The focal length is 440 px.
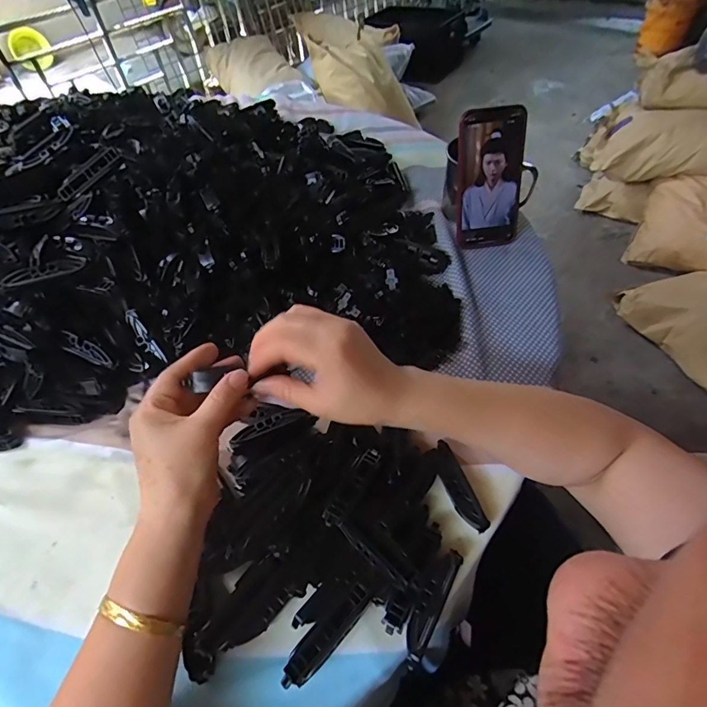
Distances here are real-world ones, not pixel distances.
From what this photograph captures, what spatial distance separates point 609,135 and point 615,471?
7.070 ft

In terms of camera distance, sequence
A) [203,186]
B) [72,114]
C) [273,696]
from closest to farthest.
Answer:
[273,696] < [203,186] < [72,114]

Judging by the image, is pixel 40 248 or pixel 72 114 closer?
pixel 40 248

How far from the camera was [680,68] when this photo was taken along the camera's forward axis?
179.4 cm

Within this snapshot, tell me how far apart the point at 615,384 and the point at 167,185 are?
4.869 feet

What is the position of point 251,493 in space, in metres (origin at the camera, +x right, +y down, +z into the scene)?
(-0.089, 0.122, 0.385)

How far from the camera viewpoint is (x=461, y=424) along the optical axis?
0.347m

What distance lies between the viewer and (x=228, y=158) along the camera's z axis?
515 millimetres

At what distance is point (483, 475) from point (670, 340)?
1441 millimetres

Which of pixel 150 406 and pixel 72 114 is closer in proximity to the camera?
pixel 150 406

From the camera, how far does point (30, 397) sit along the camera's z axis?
0.451 metres

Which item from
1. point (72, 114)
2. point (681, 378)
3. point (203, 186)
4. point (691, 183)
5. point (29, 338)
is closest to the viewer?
point (29, 338)

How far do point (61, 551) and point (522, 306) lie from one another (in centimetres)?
51.1

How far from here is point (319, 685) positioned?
1.001ft

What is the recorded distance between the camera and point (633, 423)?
0.365 m

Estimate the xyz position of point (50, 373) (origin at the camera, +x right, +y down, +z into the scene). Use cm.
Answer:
(-30.9, 2.0, 45.2)

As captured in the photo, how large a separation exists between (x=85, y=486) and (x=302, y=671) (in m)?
0.248

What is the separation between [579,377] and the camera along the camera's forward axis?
1.471 metres

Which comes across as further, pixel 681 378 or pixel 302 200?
pixel 681 378

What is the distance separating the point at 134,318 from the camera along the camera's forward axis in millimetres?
454

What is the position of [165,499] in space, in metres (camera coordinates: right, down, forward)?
(-0.115, 0.089, 0.272)

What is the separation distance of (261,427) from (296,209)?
10.15 inches

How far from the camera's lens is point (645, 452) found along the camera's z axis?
0.344 m
